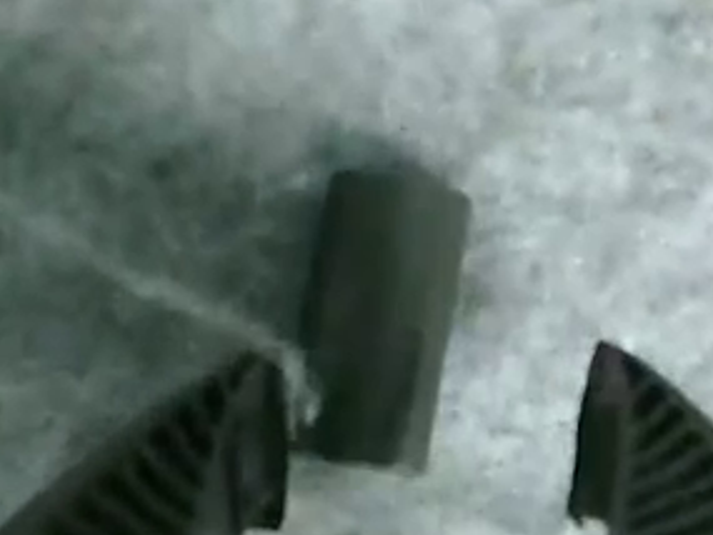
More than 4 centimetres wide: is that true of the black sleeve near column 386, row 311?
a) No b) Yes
a
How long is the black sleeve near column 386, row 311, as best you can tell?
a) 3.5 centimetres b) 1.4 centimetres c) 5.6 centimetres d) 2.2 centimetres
a
